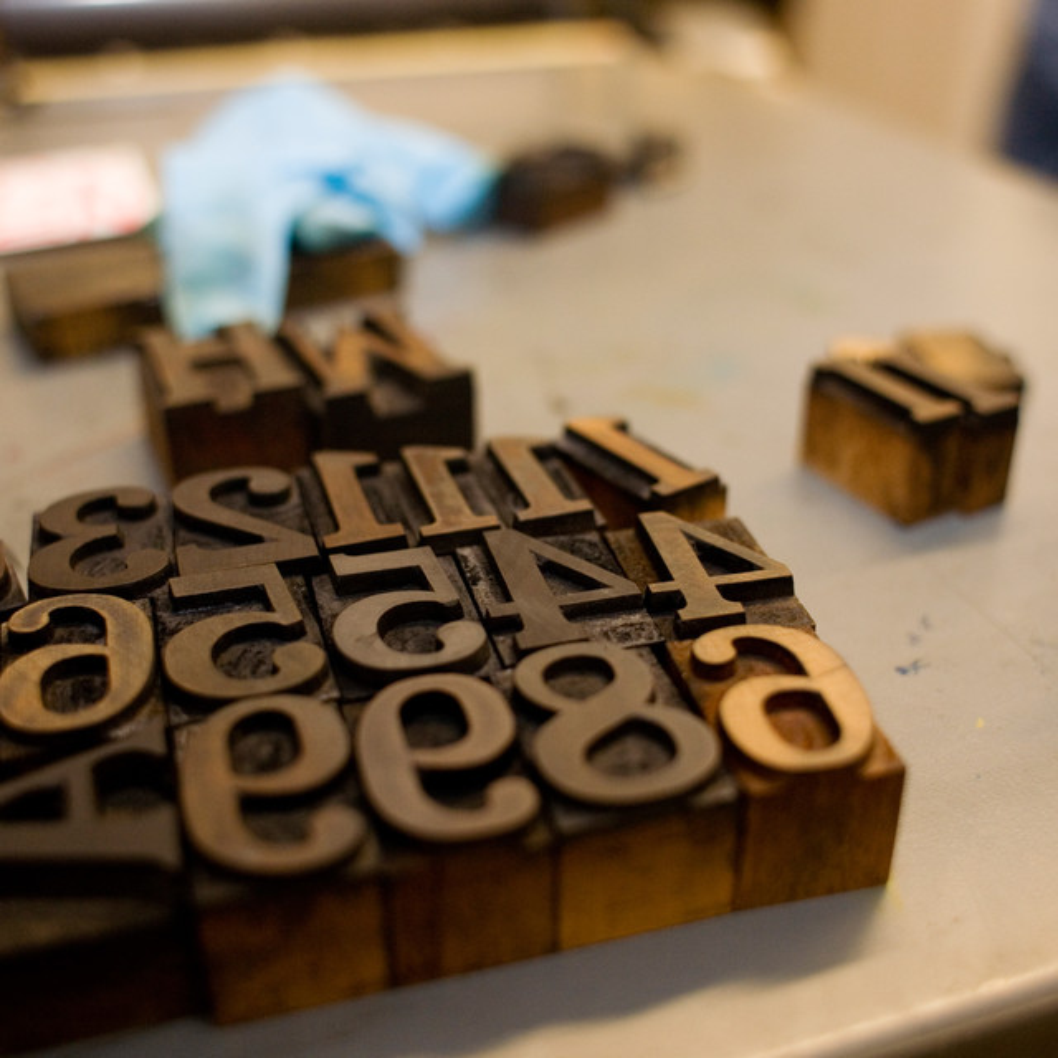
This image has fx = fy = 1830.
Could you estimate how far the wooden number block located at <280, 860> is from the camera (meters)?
Estimated at 0.239 meters.
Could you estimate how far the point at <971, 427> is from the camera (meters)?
Estimated at 0.333 meters.
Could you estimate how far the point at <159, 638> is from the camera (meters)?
Estimated at 0.273 meters.
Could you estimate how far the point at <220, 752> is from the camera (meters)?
Estimated at 0.251 meters.
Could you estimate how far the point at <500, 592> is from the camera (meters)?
Estimated at 0.282 meters.
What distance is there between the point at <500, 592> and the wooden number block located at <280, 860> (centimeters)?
Close to 6.1 centimeters.
